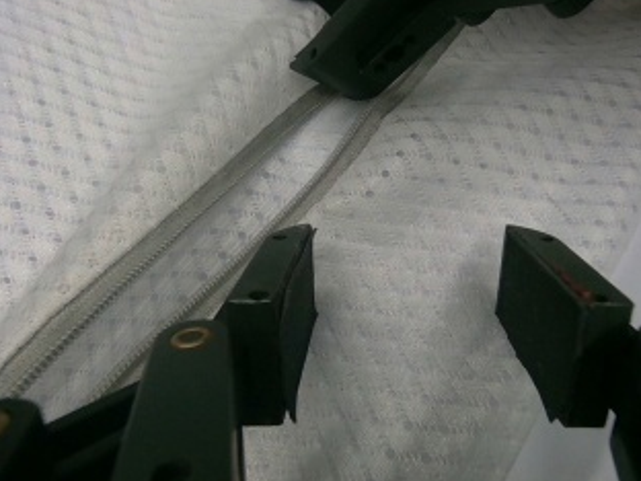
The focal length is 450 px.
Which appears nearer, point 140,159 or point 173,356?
point 173,356

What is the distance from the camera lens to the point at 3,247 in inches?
5.04

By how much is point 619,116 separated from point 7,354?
0.17 m

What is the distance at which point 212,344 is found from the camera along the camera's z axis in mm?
66

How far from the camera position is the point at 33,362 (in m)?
0.10

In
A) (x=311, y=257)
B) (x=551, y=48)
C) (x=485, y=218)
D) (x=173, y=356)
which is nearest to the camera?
(x=173, y=356)

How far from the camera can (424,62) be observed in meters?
0.15

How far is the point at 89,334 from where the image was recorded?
113 millimetres

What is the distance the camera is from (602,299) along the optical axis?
6.5 cm

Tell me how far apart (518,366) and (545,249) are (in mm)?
33

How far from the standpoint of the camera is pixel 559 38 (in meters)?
0.15

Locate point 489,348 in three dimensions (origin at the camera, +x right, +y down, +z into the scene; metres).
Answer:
(0.039, 0.025, 0.099)

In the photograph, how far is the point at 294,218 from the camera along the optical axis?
129mm

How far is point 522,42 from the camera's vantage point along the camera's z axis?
14.8 cm

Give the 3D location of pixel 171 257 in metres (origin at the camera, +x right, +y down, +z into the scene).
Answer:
(-0.040, 0.005, 0.125)

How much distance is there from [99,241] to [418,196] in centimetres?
8.7

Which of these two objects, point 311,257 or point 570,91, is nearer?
point 311,257

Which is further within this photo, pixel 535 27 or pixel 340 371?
pixel 535 27

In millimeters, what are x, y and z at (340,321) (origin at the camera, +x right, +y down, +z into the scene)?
(5, 19, 106)

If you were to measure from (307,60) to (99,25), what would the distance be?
77 millimetres

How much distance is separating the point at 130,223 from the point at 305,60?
69 mm

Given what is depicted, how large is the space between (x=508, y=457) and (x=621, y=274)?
0.183 ft

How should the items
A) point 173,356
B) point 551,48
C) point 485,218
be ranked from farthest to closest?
point 551,48
point 485,218
point 173,356
